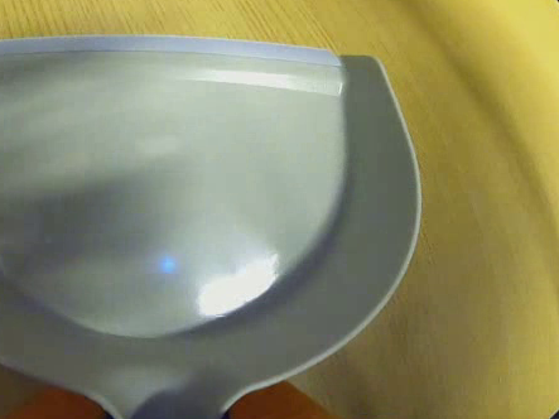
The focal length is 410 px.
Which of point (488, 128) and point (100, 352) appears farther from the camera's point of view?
point (488, 128)

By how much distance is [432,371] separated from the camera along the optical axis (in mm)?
188

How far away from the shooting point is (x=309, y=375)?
0.166m

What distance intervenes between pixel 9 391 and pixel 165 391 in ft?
0.288

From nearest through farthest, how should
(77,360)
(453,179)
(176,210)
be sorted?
1. (77,360)
2. (176,210)
3. (453,179)

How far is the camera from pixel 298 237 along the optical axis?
159mm

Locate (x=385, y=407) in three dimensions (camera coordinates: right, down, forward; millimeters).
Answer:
(60, 109, 177)

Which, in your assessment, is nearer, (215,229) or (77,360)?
(77,360)

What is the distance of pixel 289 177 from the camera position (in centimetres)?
16.2

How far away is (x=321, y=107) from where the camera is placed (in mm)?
171

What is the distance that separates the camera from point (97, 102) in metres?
0.140

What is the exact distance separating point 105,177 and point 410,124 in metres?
0.156

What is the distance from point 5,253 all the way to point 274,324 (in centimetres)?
10.3

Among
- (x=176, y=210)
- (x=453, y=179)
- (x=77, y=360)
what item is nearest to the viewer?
(x=77, y=360)

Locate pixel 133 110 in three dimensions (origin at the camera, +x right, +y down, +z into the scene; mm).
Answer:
(-55, -44, 145)

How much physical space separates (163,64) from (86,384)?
0.442 feet

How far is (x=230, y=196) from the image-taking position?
0.154 m

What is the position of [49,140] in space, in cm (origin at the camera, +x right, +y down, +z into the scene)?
(-8.6, -3.1, 13.4)

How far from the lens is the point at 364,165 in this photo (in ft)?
0.548

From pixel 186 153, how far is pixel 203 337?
78 mm

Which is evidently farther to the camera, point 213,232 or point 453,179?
point 453,179

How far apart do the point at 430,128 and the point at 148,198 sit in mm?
156

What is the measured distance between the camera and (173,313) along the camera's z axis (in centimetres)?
13.8
